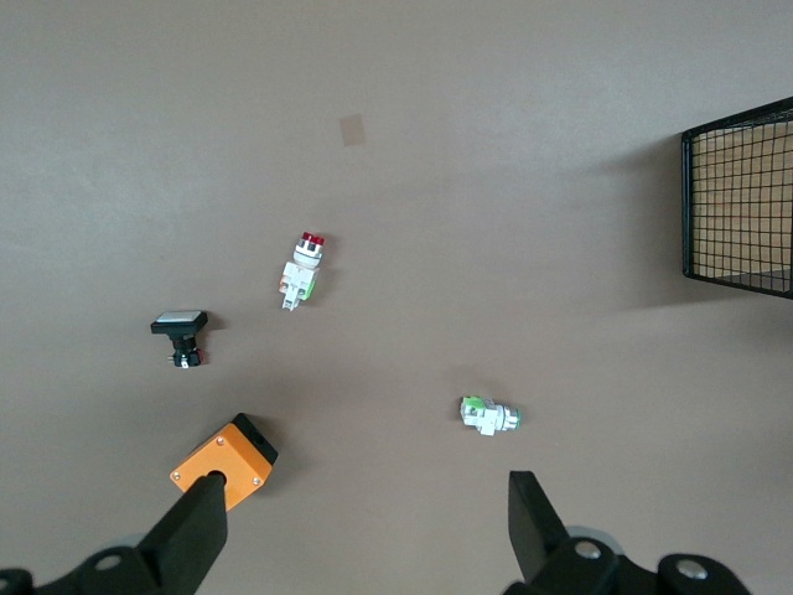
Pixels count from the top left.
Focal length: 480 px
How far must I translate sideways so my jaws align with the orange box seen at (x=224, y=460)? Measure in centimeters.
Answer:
Roughly 17.7 centimeters to the left for the orange box seen at (x=224, y=460).
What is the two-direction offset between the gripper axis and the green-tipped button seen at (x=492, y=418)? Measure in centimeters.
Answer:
The in-plane displacement from the gripper axis to the green-tipped button seen at (x=492, y=418) amounts to 11.2 centimeters to the right and 9.7 centimeters down.
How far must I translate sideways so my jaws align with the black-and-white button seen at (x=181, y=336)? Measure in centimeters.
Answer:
Roughly 22.9 centimeters to the left for the black-and-white button seen at (x=181, y=336).
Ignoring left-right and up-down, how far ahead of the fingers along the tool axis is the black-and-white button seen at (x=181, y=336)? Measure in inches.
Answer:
That'd be 14.1 inches.
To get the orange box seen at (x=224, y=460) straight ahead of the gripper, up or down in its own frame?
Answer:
For pointing at the orange box seen at (x=224, y=460), the required vertical shift in the gripper's frame is down.
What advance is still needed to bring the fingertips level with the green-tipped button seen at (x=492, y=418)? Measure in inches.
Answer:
14.2 inches ahead.
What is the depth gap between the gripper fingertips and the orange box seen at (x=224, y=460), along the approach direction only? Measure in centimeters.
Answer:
Still 33.2 centimeters.
